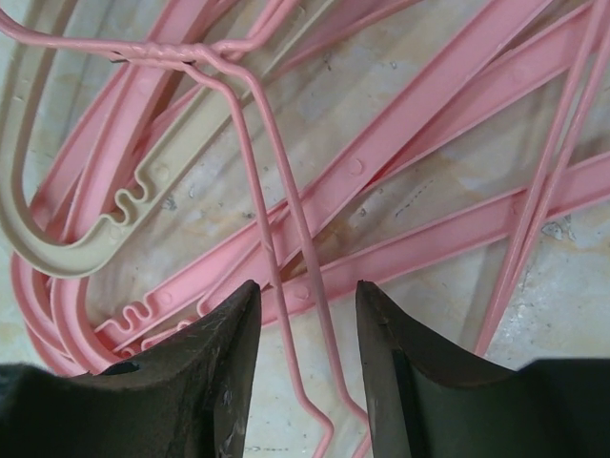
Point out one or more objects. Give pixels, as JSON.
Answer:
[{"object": "pink wire hanger", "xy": [249, 156]}]

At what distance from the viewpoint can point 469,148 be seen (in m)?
0.159

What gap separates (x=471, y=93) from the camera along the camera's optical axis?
5.52 inches

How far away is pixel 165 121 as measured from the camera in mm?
183

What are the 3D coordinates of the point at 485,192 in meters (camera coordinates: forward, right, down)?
(0.158, 0.071, -0.014)

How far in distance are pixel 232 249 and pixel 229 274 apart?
0.43 inches

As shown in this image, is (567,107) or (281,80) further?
(281,80)

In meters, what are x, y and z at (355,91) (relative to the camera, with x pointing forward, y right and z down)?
(0.170, 0.021, -0.057)

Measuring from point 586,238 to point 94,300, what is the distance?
229mm

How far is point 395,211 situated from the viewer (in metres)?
0.171

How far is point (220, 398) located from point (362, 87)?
13.2 cm

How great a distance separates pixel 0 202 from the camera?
0.199 m

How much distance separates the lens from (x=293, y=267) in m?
0.180

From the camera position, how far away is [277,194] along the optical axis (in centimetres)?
18.5

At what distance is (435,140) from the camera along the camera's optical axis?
0.147 meters

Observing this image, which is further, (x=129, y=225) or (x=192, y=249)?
(x=192, y=249)

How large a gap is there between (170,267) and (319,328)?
8.1 cm

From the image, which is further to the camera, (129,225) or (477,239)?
(129,225)
